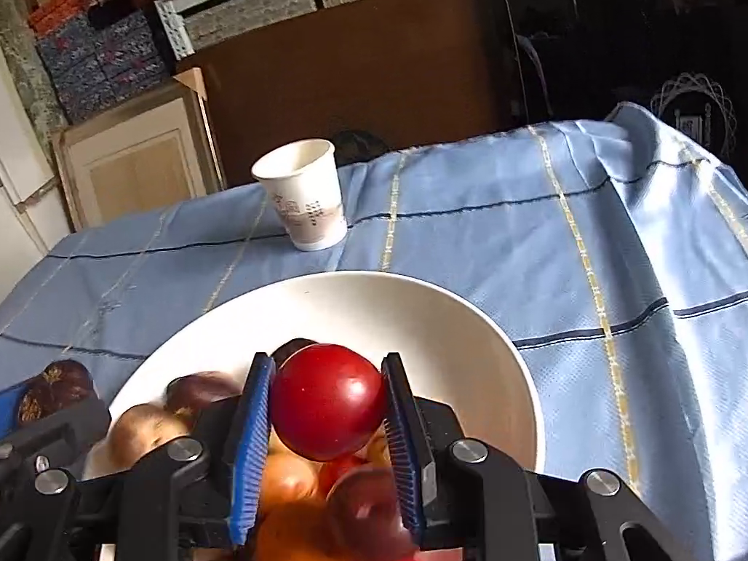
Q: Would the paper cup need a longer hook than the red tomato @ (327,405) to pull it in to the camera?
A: yes
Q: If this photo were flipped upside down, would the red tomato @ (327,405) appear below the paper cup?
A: no
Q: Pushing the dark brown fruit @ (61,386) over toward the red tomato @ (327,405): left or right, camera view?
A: right
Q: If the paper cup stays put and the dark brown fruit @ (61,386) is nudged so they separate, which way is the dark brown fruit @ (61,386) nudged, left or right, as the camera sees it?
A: left
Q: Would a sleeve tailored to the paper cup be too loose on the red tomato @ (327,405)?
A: yes
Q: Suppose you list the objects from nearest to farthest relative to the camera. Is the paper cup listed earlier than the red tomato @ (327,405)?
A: no
